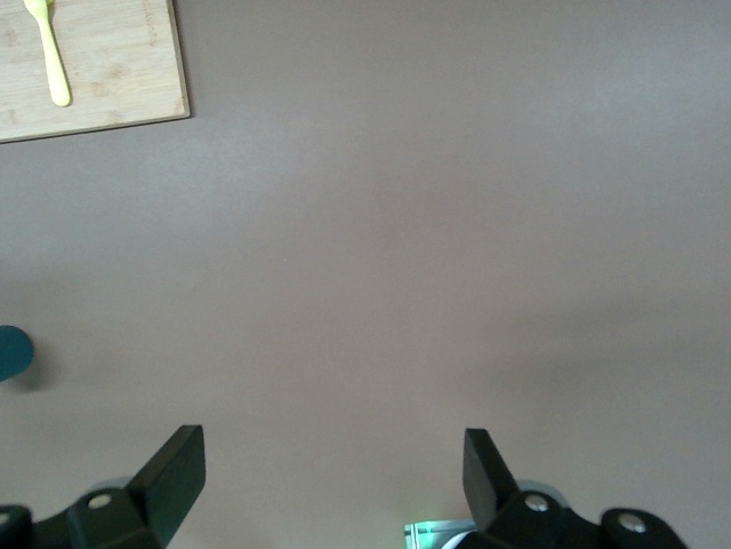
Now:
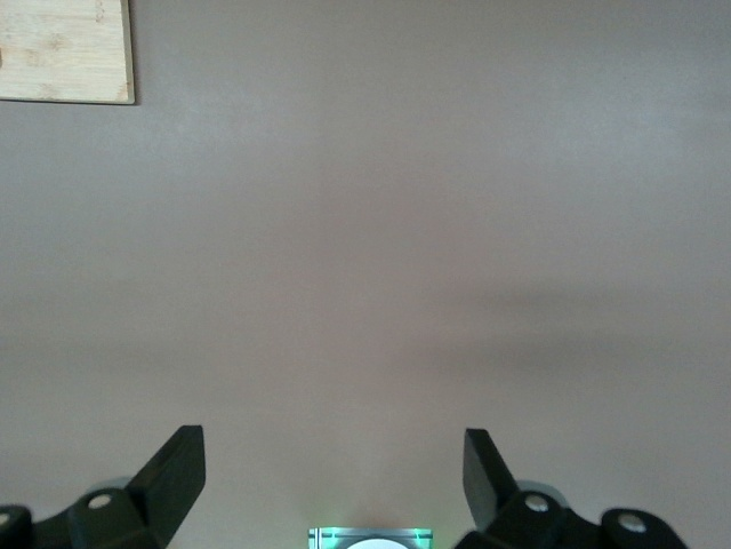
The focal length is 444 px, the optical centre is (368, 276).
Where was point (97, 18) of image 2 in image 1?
[151, 42]
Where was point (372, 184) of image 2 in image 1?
[426, 158]
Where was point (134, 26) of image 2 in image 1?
[183, 44]
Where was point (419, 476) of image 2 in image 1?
[513, 457]
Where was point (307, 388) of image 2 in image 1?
[385, 375]
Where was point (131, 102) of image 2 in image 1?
[187, 115]
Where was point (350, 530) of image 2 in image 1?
[445, 523]
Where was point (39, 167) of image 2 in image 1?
[110, 190]
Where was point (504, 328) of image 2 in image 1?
[582, 288]
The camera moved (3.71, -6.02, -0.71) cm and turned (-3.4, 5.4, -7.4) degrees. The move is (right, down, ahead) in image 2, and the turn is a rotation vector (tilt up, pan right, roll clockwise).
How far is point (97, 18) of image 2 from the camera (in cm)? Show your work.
Same point in image 1: (151, 42)
Lens distortion: small
Corrected for the turn = (151, 42) rotated by (3.4, -5.4, 7.4) degrees = (125, -37)
Disparity in y = -37 - 18 = -55 px
Pixels from centre = -37 - 276 = -313 px
Depth = (focal length * move down - pixels from centre * move ahead) / disparity = (444 * (-6.02) - (-313) * (-0.71)) / (-55) = (-2672.88 - 222.23) / (-55) = -2895.11 / (-55) = 52.6 cm
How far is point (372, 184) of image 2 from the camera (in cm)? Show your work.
Same point in image 1: (426, 158)
Lens distortion: small
Corrected for the turn = (426, 158) rotated by (3.4, -5.4, 7.4) degrees = (401, 137)
Disparity in y = 137 - 184 = -47 px
Pixels from centre = 137 - 276 = -139 px
Depth = (focal length * move down - pixels from centre * move ahead) / disparity = (444 * (-6.02) - (-139) * (-0.71)) / (-47) = (-2672.88 - 98.69) / (-47) = -2771.57 / (-47) = 59.0 cm
